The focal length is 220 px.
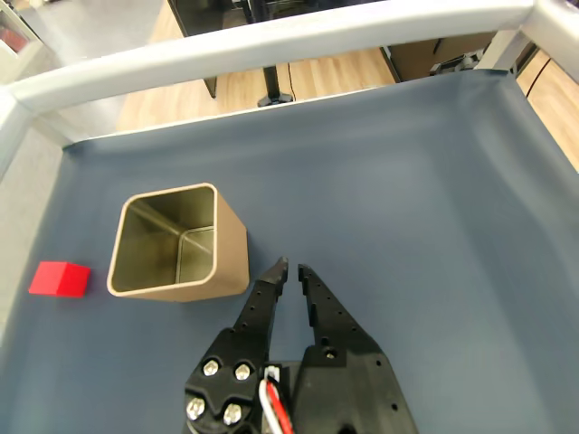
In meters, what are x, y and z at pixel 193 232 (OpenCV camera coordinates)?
(-0.103, 0.019, 0.256)

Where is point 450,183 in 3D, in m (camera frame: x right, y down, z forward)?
(0.182, -0.036, 0.243)

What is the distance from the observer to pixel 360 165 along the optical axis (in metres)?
0.26

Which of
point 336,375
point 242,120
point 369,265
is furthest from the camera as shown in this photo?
point 242,120

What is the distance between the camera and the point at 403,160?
26.0 cm

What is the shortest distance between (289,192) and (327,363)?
0.20 meters

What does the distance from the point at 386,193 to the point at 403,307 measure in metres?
0.12

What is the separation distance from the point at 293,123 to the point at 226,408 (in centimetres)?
29.6

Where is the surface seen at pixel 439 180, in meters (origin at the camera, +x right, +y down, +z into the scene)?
(0.173, -0.040, 0.246)

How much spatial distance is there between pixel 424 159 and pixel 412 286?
14.8cm

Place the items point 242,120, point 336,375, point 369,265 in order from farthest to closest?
point 242,120
point 369,265
point 336,375

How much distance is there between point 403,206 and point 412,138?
9.4 centimetres

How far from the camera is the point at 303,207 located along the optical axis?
0.25 m

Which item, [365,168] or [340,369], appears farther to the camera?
[365,168]

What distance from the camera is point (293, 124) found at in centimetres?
29.8

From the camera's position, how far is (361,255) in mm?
221

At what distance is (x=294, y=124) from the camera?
298 mm

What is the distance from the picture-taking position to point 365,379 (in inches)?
2.92

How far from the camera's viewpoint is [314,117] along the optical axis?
0.30 meters

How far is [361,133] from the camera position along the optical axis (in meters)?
0.28

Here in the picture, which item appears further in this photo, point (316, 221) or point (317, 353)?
point (316, 221)

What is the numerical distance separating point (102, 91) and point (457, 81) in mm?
458
